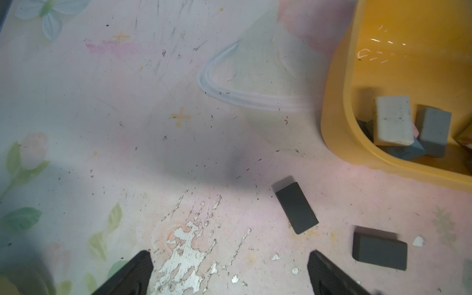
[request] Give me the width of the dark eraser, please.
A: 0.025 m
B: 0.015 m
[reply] A
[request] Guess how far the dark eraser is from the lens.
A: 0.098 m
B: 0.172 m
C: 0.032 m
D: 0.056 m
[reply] B
